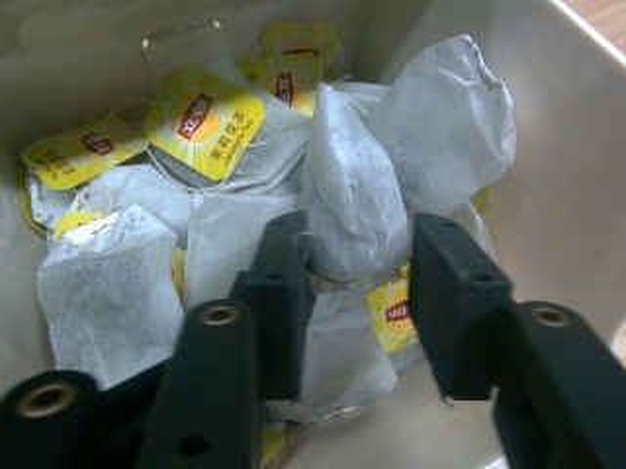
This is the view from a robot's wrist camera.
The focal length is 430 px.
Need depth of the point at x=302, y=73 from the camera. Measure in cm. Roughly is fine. around 15 cm
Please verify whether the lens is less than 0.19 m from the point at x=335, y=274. yes
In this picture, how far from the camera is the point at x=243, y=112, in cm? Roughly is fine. around 13 cm
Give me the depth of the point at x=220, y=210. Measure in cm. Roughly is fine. around 12 cm
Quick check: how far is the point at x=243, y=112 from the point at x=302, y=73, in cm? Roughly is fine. around 3 cm
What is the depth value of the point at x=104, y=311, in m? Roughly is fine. around 0.11 m
